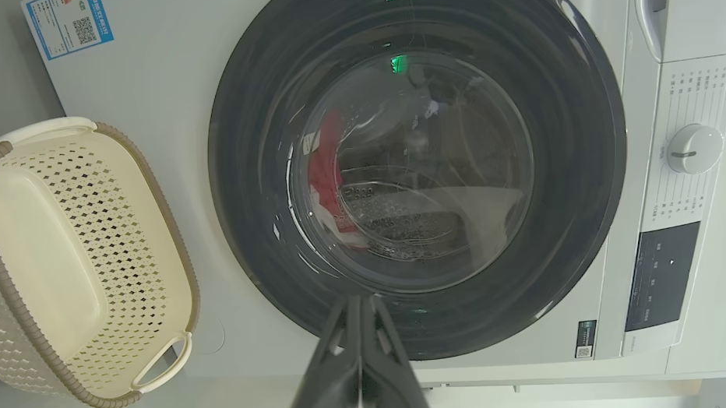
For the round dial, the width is 4.8 cm.
